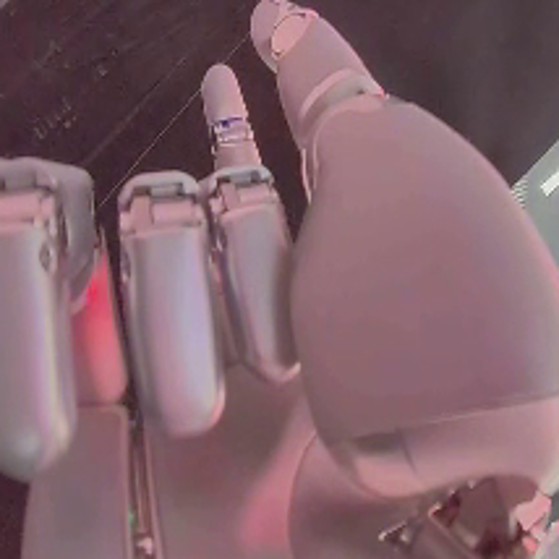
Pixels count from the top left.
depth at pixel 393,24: 896 millimetres
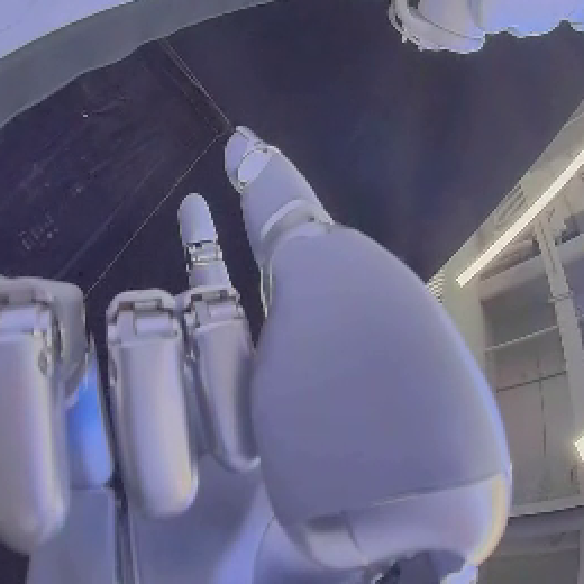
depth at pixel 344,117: 1003 millimetres
